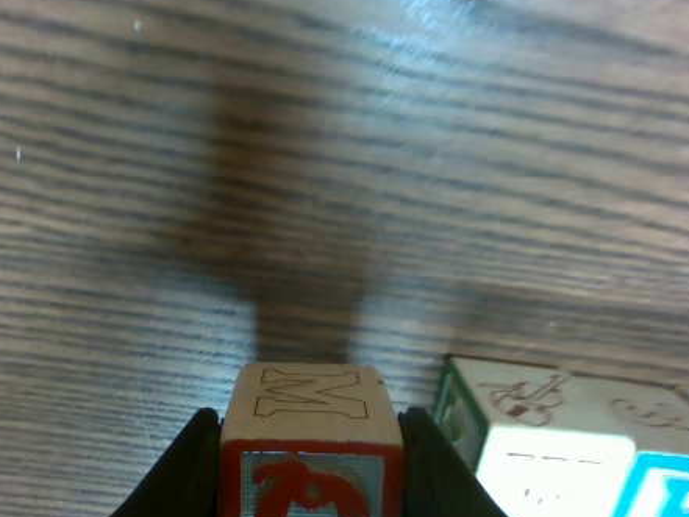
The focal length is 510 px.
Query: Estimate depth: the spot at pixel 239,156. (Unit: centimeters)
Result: 11.0 cm
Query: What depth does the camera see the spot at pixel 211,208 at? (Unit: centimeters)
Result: 11.3 cm
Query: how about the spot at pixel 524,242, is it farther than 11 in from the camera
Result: Nope
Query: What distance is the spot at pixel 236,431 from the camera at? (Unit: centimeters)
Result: 7.8 cm
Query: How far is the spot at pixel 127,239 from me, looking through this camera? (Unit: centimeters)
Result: 11.3 cm
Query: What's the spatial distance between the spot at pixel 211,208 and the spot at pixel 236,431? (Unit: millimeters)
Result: 53 mm
